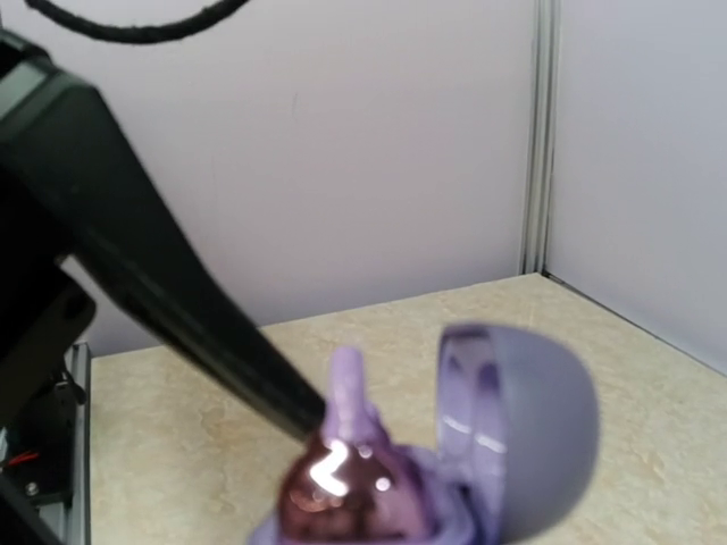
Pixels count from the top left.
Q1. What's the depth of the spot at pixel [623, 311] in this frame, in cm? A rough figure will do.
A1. 83 cm

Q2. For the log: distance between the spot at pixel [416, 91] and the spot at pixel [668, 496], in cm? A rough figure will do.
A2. 62 cm

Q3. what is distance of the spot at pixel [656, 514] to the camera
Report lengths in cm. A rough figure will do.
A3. 44 cm

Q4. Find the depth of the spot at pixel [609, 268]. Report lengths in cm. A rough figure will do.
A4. 85 cm

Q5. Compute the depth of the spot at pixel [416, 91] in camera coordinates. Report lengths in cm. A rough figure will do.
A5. 82 cm

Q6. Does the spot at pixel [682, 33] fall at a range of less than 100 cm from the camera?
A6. yep

